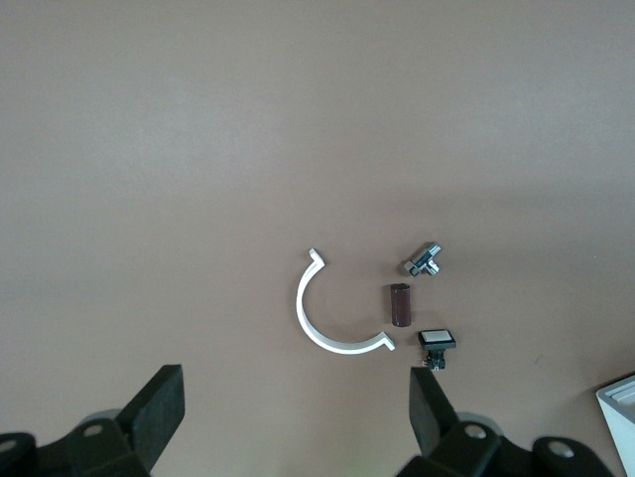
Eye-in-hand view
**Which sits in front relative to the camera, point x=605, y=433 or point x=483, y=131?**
point x=483, y=131

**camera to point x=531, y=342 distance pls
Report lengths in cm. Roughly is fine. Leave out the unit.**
62

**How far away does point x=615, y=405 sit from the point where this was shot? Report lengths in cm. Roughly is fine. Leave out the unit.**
59

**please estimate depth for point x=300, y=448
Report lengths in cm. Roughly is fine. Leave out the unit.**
66

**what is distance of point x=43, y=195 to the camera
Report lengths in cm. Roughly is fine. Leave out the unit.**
57

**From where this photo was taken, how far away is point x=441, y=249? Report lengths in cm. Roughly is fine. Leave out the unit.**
59

